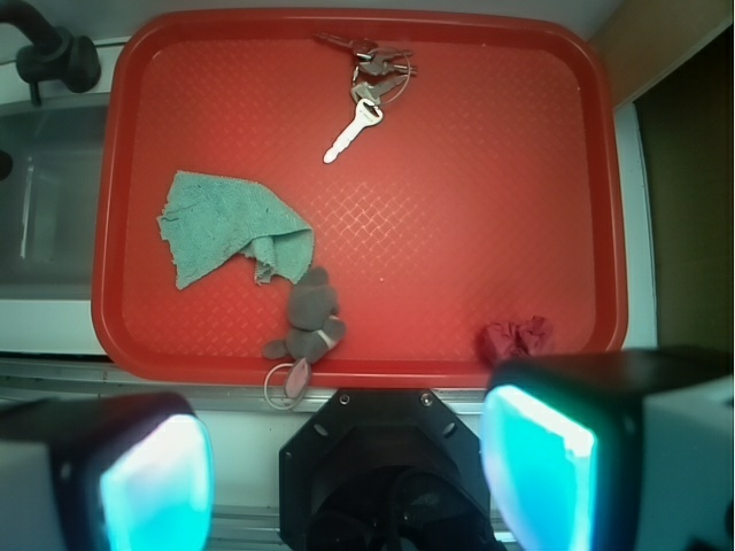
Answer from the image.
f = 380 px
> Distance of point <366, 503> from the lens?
It's roughly 19.3 cm from the lens.
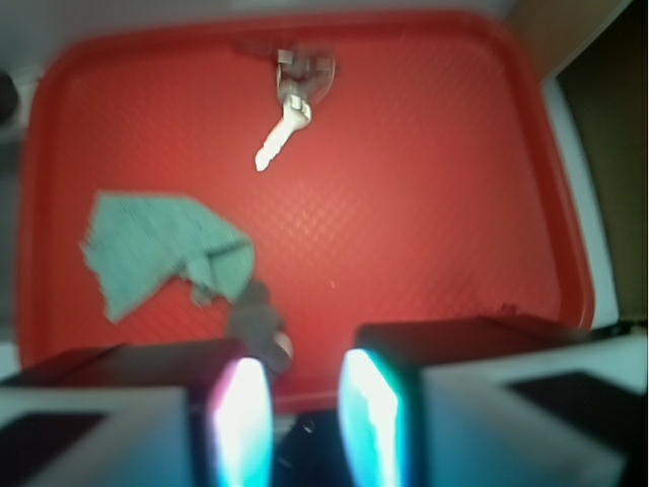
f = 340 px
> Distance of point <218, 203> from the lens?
It's roughly 24.0 cm from the lens.
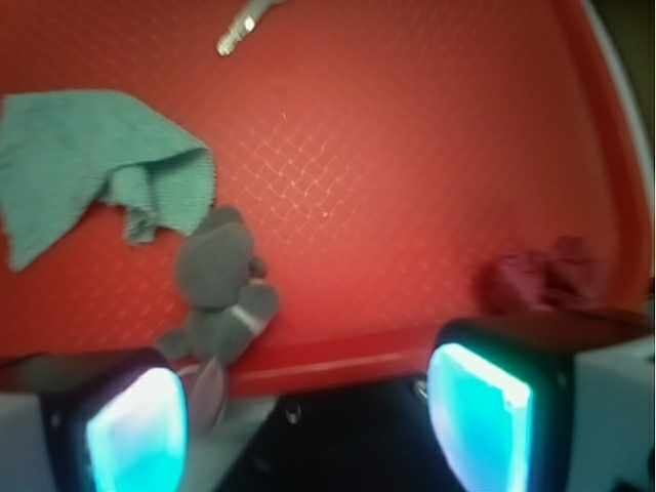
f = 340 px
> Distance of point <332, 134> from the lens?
It's roughly 17.5 cm from the lens.
